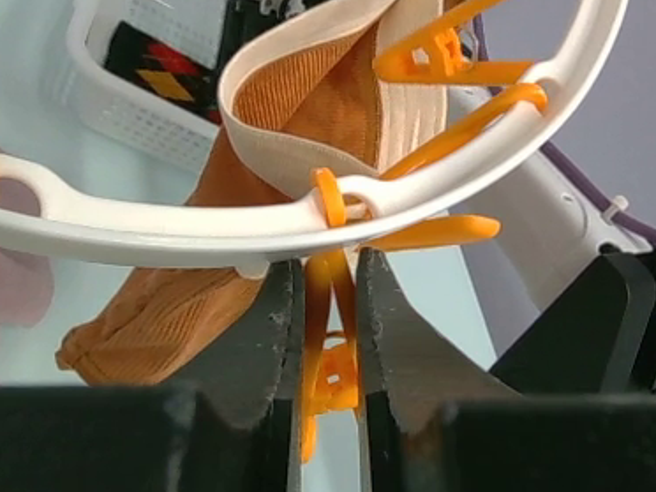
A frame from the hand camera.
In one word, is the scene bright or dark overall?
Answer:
Bright
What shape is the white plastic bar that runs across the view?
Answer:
A curved arc
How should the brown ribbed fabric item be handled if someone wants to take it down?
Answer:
Support the fabric and open whatever is holding it before lifting it away, rather than tugging on it.
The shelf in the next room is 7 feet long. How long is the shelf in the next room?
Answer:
The shelf in the next room is 7 feet long.
